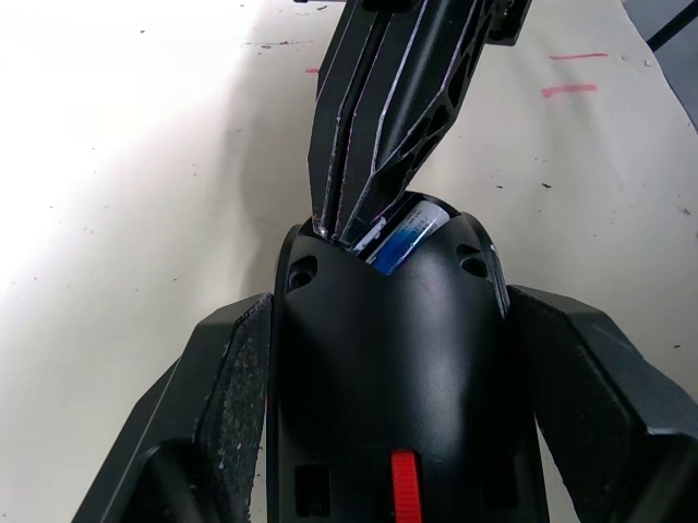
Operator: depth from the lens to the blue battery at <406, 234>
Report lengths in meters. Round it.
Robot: It's roughly 0.09 meters from the lens.
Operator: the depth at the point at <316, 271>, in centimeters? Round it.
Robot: 9 centimeters or so.
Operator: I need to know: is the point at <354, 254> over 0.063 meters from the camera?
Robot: yes
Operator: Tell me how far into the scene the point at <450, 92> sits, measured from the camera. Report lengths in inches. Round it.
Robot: Close to 4 inches.
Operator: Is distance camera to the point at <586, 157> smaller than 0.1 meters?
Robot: no
